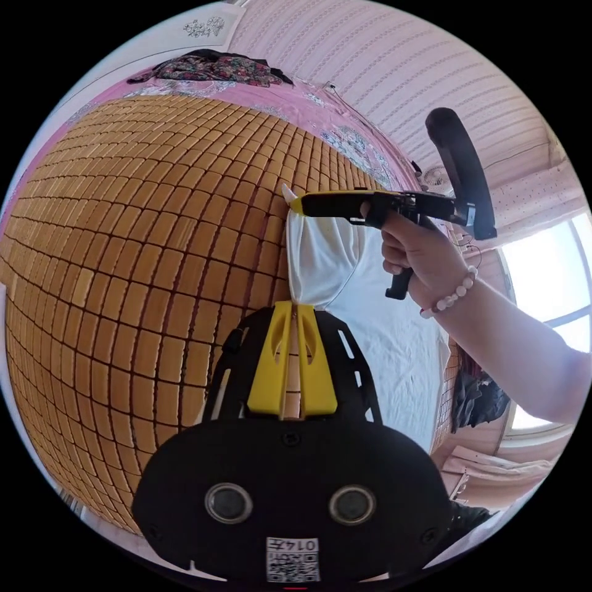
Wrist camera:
Estimate the camera's range to the point at (x=395, y=395). Use millimetres. Roughly is fine. Write numbers in words.
Two hundred ninety millimetres
How far from the camera would you say the point at (x=156, y=227) is (millimetres)? Roughly is fine. Write numbers in words.
One hundred fifty-one millimetres
Is the point at (x=261, y=188) further back in the scene than the point at (x=321, y=169)? Yes or no?
No
70 millimetres — is the point at (x=176, y=221) closer than that to the camera? Yes or no?
No
